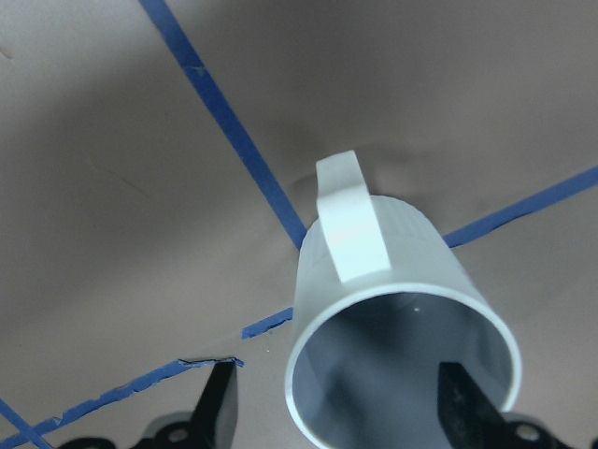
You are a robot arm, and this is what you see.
- Which one is more distant from the lens: the spot at (302, 349) or the spot at (367, 311)? Answer in a sentence.
- Seen from the camera, of the spot at (302, 349) and the spot at (367, 311) the further one is the spot at (367, 311).
- Tell me which of the spot at (548, 283) and the spot at (576, 23) sits nearer to the lens. Answer in a sentence.
- When the spot at (548, 283) and the spot at (576, 23) are compared by distance to the camera, the closer is the spot at (576, 23).
- Is the spot at (128, 267) farther from the camera than the spot at (392, 385), or is it the other way around? Answer in a sentence.
- Of the spot at (128, 267) and the spot at (392, 385), the more distant from the viewpoint is the spot at (128, 267).
